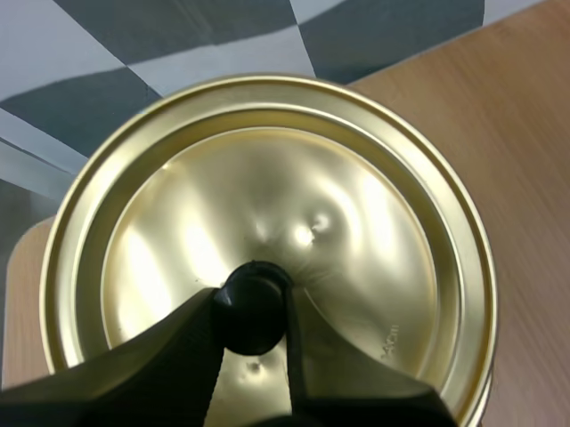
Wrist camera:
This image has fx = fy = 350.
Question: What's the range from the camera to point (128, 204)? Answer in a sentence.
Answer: The estimated depth of point (128, 204) from the camera is 160 millimetres.

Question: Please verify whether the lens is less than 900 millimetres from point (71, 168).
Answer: yes

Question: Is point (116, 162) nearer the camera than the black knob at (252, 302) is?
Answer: no

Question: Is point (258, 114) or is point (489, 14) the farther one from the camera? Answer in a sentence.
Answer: When point (258, 114) and point (489, 14) are compared by camera distance, the farther is point (489, 14).

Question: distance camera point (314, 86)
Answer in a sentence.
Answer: By my estimate, point (314, 86) is 150 millimetres from the camera.

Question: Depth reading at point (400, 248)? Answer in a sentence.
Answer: Point (400, 248) appears at a camera distance of 148 millimetres.

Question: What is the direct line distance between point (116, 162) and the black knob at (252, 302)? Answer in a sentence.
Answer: Between point (116, 162) and the black knob at (252, 302), the distance is 92 millimetres.

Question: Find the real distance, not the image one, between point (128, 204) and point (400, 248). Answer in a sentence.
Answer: The 3D distance between point (128, 204) and point (400, 248) comes to 124 millimetres.

